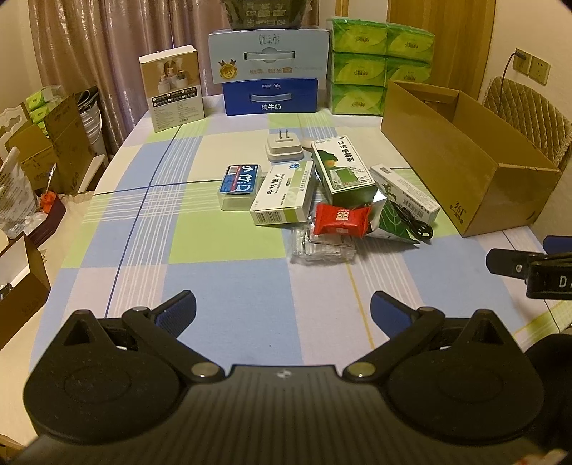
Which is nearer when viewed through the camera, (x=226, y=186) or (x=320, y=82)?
(x=226, y=186)

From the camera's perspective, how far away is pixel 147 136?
21.70 inches

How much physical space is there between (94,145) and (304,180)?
1464mm

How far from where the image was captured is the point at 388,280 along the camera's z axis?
0.29m

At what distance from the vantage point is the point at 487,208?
0.949 ft

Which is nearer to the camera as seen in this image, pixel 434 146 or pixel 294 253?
pixel 294 253

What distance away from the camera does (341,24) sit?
0.45 metres

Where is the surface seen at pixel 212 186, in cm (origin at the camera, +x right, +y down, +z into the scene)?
(-11.5, -6.7, 41.6)

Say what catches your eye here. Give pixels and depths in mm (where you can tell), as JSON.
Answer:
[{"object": "blue tin", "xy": [238, 185], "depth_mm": 369}, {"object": "white product box", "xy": [173, 88], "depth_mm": 510}, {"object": "clear plastic case", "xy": [322, 248]}, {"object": "green spray box", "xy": [341, 165], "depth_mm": 327}, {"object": "white plug adapter", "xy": [284, 147], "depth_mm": 446}, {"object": "white-green medicine box", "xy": [284, 196], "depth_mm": 346}]

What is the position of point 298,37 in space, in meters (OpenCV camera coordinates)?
(0.031, -0.421, 0.479)

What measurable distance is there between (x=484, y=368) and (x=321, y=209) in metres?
0.27

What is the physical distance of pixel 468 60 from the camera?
2.243ft

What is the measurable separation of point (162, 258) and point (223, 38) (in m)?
0.48

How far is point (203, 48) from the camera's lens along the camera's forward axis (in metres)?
1.19

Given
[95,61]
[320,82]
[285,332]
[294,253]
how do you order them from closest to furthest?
[285,332] < [294,253] < [320,82] < [95,61]

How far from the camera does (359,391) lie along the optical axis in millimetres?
52

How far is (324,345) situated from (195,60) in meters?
0.60

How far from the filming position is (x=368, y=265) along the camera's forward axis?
0.30 m
